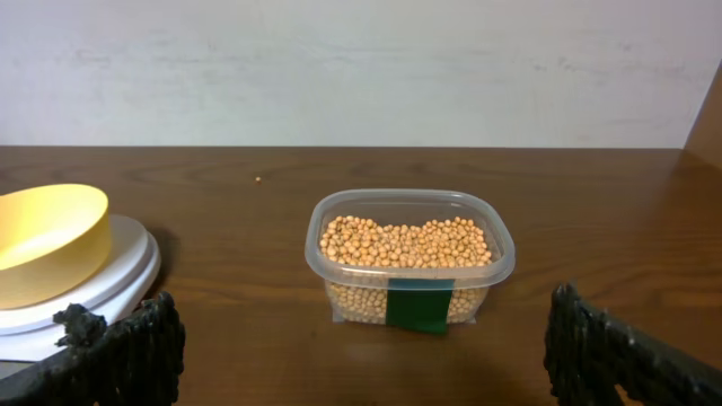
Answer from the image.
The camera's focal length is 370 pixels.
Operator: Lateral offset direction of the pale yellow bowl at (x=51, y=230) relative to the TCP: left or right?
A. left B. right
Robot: A
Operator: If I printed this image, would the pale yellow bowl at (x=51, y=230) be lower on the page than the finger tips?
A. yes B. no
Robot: B
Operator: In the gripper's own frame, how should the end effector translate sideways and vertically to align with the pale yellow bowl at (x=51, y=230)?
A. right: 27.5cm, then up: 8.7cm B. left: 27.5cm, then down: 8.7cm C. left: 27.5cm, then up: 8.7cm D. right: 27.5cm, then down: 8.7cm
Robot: B
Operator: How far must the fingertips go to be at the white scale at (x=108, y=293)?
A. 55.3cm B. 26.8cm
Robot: B
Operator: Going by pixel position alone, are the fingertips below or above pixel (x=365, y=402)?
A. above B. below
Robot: A
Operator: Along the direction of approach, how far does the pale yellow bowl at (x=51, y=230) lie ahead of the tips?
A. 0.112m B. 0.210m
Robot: B
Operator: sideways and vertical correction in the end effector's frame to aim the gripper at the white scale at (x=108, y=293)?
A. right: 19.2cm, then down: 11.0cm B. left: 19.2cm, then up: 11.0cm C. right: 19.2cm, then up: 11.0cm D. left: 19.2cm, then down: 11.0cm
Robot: D
